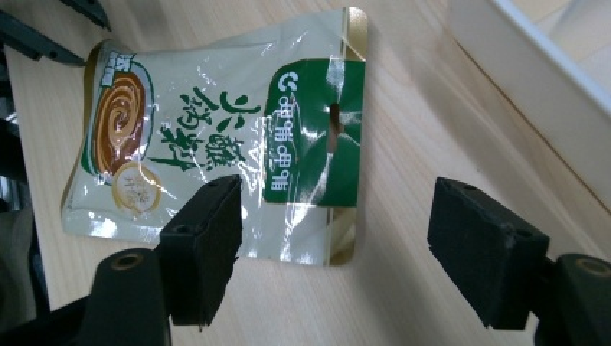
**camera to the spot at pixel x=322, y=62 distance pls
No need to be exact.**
About 156 mm.

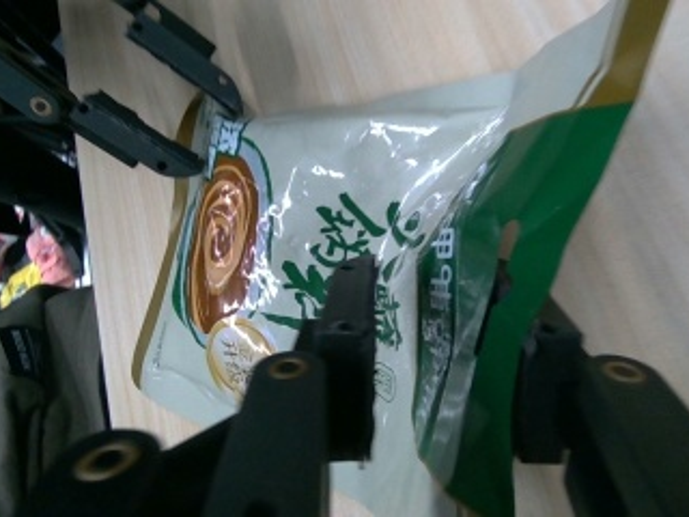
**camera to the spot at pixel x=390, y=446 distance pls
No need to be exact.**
About 139 mm.

